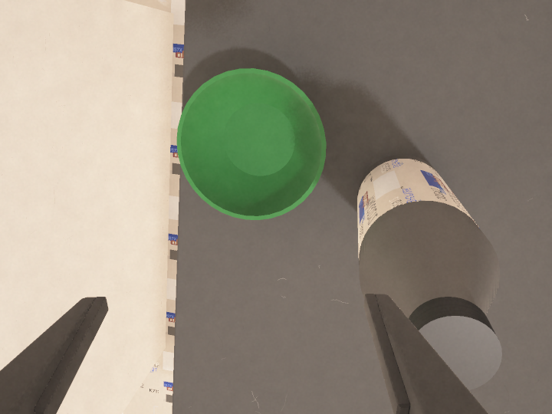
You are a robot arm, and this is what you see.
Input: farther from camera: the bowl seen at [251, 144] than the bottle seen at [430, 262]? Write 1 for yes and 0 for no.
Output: 1
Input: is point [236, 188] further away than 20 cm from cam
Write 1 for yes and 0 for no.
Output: 1
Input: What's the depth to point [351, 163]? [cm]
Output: roughly 33.6 cm
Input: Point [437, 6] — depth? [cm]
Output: roughly 29.7 cm
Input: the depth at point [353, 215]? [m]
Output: roughly 0.348 m
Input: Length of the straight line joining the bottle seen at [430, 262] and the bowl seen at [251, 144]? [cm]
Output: roughly 19.1 cm
